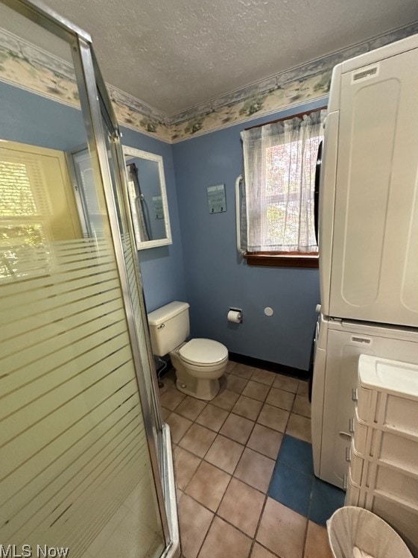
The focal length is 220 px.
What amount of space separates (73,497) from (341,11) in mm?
2274

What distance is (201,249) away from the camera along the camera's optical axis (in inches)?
84.9

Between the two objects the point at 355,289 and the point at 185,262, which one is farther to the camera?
the point at 185,262

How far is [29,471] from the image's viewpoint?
560mm

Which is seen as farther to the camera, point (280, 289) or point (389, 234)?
point (280, 289)

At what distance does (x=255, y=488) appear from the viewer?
46.8 inches

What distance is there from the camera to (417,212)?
0.76 metres

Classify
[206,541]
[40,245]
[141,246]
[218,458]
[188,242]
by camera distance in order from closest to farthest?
[40,245] < [206,541] < [218,458] < [141,246] < [188,242]

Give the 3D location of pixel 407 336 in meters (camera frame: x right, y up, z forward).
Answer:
(0.78, -0.22, 0.86)

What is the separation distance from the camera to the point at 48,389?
1.98 ft

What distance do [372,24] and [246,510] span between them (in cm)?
261

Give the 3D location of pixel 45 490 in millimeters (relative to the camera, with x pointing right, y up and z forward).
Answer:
(-445, -576, 592)

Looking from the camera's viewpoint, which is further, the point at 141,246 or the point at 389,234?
the point at 141,246

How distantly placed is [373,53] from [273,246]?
1139 mm

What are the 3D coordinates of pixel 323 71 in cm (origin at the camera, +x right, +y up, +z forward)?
(73, 133, 142)

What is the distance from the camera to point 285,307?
6.18 feet

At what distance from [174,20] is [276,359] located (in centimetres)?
237

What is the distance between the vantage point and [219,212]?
1.96m

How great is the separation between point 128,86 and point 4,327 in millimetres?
1753

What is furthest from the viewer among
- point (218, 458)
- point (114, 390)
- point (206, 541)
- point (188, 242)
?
point (188, 242)

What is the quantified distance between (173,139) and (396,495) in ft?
8.69

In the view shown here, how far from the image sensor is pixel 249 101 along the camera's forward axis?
166cm

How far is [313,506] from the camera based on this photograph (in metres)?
1.09
